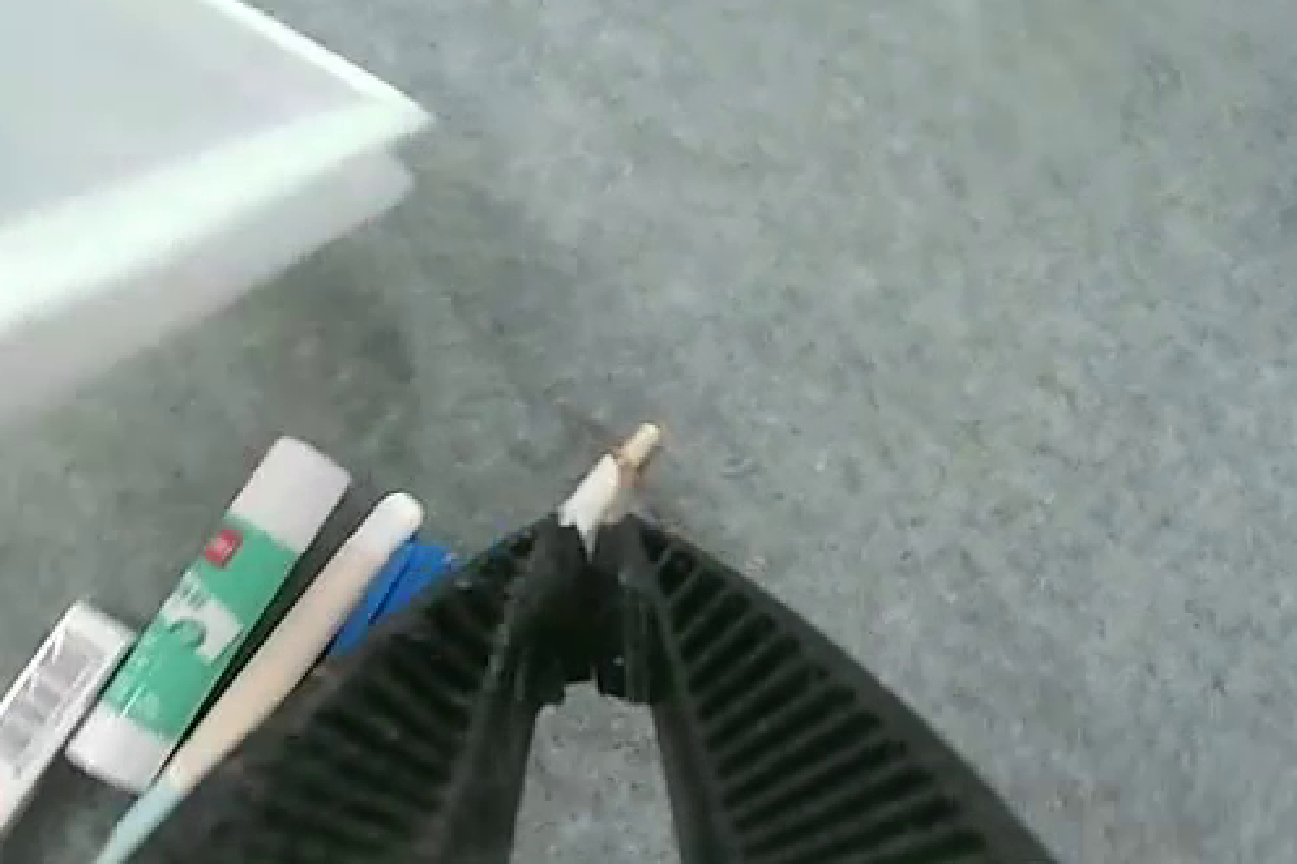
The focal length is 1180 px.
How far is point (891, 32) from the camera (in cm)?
35.4
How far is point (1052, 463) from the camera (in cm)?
33.4
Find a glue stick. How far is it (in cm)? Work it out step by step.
Location: (183, 653)
Opposite edges: (173, 592), (242, 638)
Span in the image = sqrt((242 - 173)**2 + (638 - 592)**2) = 83 px
Actual span ~ 1.8 cm
Depth = focal length * actual span / span in the image = 1180 * 1.8 / 83 = 25.6 cm
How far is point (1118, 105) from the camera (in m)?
0.367
